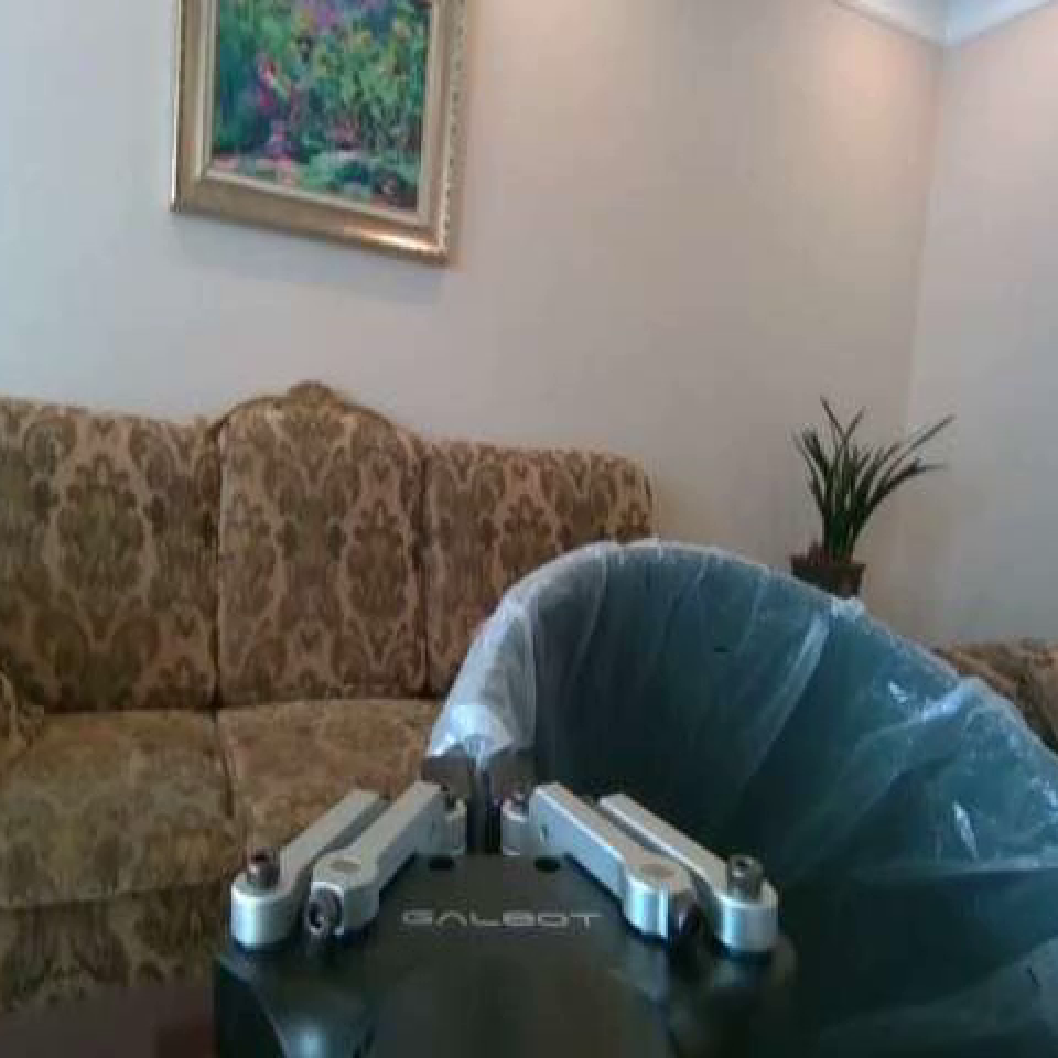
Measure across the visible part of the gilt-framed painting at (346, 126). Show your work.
Physical size ≈ 80.5 cm
Edge pixels: (174, 119), (456, 131)
Size in pixels = sqrt((456 - 174)^2 + (131 - 119)^2) = 282 px
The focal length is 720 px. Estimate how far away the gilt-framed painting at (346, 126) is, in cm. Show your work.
Distance = focal length * physical size / size in pixels = 720 * 80.5 / 282 = 205.5 cm
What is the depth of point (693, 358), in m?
2.640
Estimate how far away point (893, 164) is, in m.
2.996
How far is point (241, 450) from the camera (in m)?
1.767
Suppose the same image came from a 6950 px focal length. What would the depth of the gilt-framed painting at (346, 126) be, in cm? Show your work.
Distance = focal length * physical size / size in pixels = 6950 * 80.5 / 282 = 1984.0 cm
